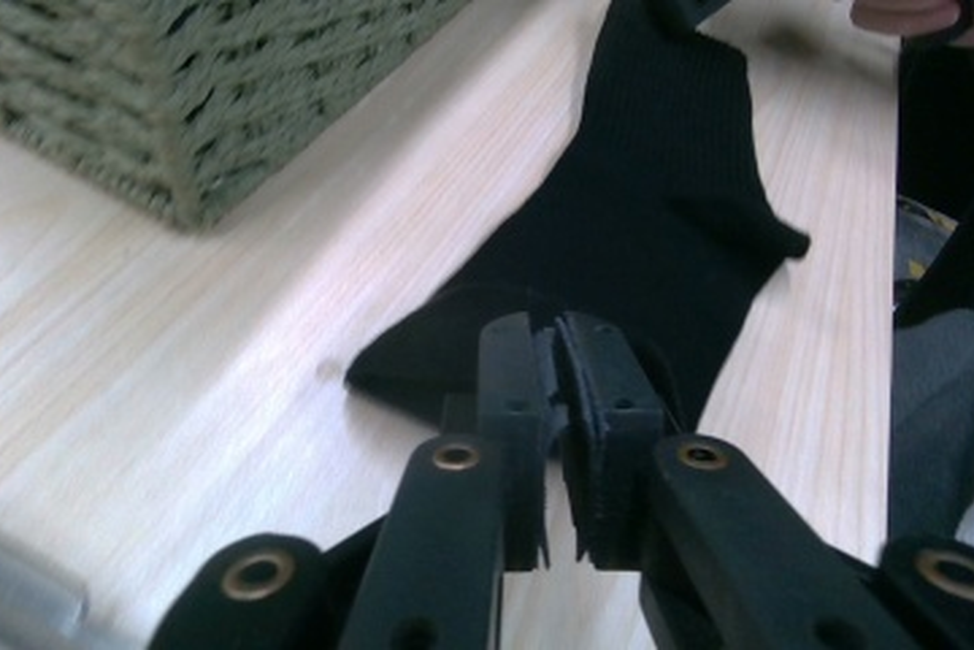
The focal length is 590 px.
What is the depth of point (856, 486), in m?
0.166
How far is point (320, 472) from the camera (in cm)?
13.3
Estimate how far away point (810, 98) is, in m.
0.282
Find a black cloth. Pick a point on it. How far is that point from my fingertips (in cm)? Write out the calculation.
Where the fingertips would meet: pixel (540, 364), depth ≈ 11.4 cm
Black cloth: pixel (647, 242), depth ≈ 19.5 cm
Forward = object depth - fingertip depth = 19.5 - 11.4 = 8.1 cm
Right of the fingertips ≈ 4.3 cm
Down from the fingertips ≈ -3.5 cm
Total distance = √(forward² + right² + down²) = √(8.1² + 4.3² + (-3.5)²) = 9.8 cm
